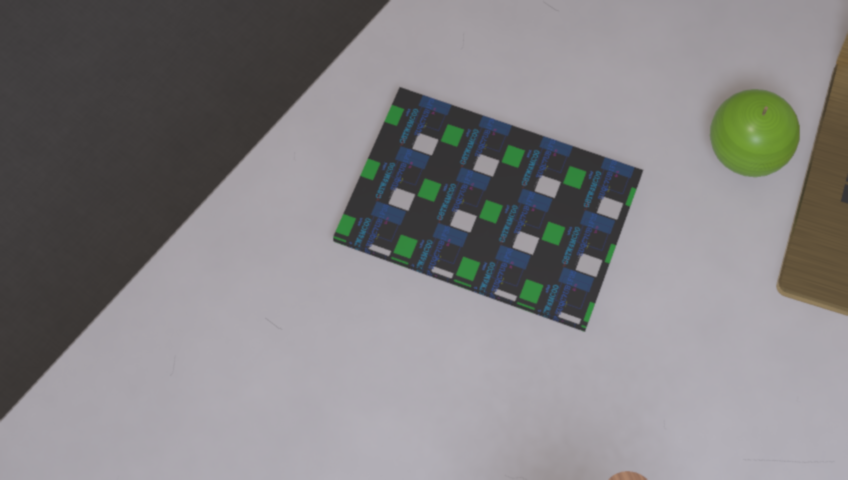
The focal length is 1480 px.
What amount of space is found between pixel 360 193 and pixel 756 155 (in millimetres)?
316

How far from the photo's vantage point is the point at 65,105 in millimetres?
1944

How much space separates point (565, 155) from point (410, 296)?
174 millimetres

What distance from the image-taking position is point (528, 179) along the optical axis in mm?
1201

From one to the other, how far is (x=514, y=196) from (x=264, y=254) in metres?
0.21

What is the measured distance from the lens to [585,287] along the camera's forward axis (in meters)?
1.16

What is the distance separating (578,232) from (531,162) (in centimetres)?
7.2

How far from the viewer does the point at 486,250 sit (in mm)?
1176

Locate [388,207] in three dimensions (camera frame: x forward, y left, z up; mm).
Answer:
(1190, 29, 26)

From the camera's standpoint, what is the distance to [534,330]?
1.16 metres

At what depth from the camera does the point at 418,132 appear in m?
1.22

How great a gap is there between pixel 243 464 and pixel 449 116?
0.33m

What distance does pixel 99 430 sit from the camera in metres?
1.13

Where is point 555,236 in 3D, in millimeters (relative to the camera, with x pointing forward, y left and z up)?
(1181, -105, 3)

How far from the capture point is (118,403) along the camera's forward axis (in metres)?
1.14

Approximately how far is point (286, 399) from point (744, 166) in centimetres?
40.5

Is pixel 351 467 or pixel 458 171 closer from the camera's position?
pixel 351 467

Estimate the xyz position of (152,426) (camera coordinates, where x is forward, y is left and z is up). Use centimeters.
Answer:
(112.9, 20.7, -14.2)

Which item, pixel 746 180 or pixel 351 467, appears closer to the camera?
pixel 351 467

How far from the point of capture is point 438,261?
46.15 inches
